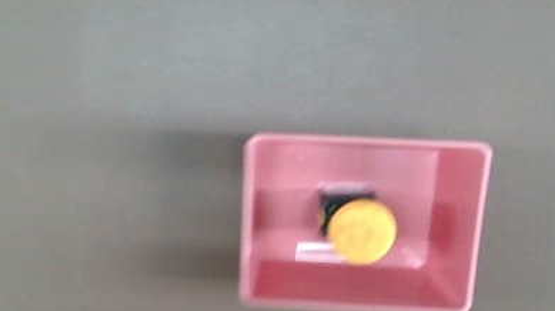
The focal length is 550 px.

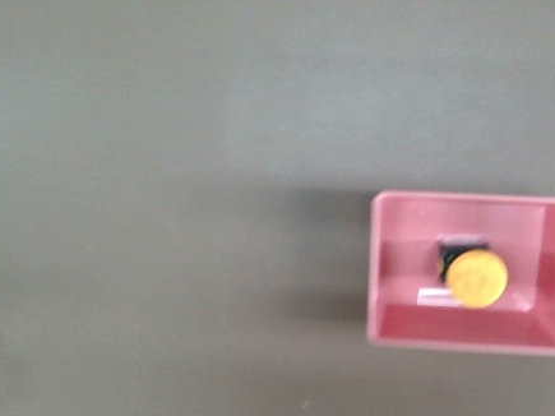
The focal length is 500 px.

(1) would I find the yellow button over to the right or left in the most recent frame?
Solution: Right
